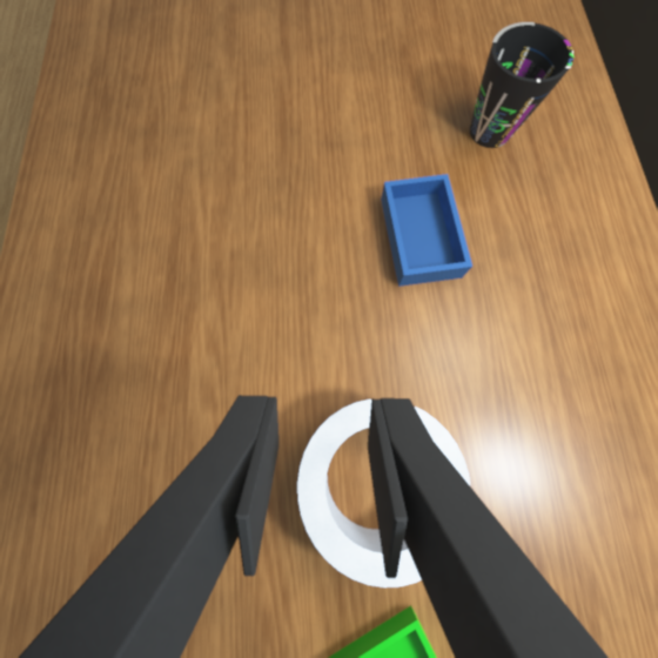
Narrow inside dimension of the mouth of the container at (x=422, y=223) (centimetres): 5 cm
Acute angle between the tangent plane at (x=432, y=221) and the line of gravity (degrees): 90 degrees
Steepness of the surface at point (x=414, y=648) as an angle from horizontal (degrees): 0 degrees
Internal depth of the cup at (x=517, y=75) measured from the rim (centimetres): 7 cm
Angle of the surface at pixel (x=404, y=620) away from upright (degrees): 1 degree
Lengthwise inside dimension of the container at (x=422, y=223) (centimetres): 8 cm
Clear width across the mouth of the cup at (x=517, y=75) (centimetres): 6 cm
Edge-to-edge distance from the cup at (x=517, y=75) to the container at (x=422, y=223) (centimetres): 7 cm
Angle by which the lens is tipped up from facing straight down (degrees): 15 degrees
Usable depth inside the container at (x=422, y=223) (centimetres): 2 cm
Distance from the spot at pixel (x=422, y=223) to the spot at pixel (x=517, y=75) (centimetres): 13 cm
